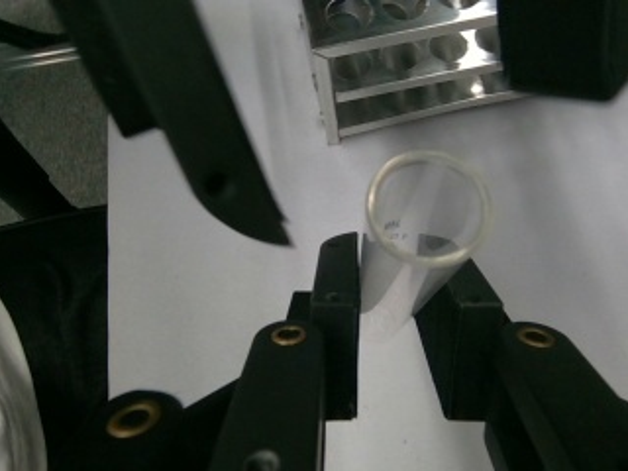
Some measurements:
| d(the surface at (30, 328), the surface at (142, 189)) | 17.4 cm |
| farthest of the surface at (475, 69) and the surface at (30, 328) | the surface at (30, 328) |
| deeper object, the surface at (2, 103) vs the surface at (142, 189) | the surface at (2, 103) |
